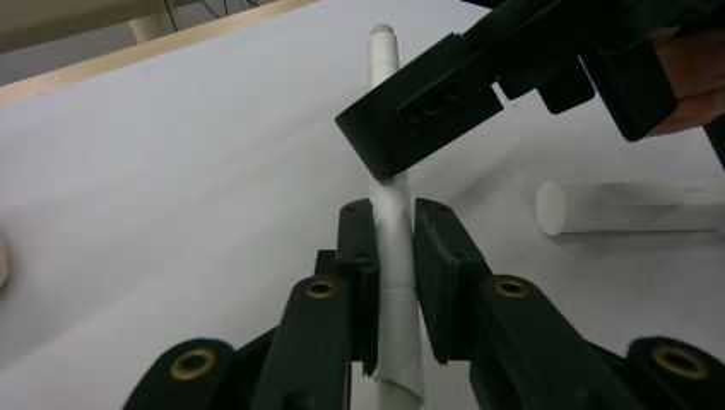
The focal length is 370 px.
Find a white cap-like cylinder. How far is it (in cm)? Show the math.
Position in the image: (624, 205)
Edge pixels: (630, 181), (630, 231)
Span in the image = 231 - 181 = 50 px
Real span ≈ 2.4 cm
Depth = focal length * real span / span in the image = 370 * 2.4 / 50 = 17.8 cm
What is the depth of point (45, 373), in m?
0.145
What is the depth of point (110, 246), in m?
0.188
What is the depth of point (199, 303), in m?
0.165
